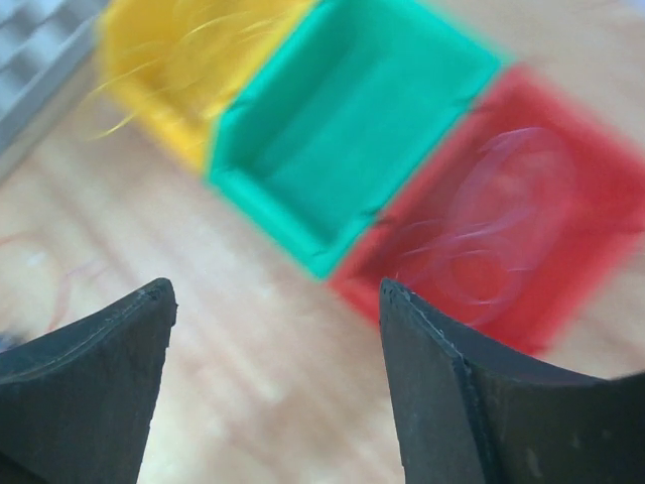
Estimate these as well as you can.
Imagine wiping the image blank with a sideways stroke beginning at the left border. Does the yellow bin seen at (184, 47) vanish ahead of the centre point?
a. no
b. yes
b
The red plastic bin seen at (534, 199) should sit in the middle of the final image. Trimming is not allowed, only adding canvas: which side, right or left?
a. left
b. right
b
